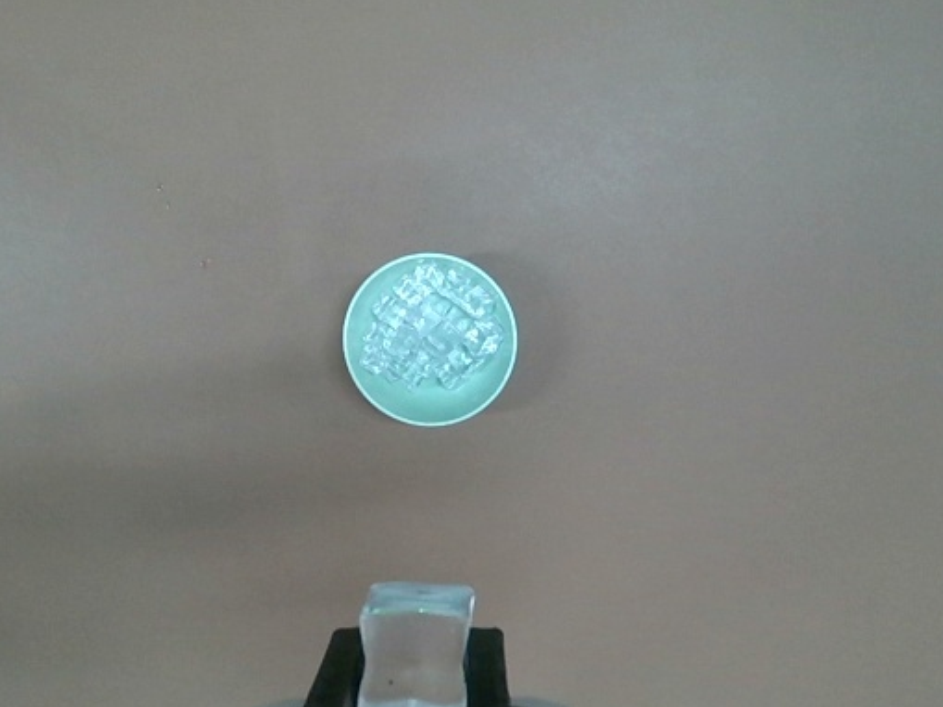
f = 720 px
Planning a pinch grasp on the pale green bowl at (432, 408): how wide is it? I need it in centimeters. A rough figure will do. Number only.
13
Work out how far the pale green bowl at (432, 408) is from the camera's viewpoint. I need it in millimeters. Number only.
577
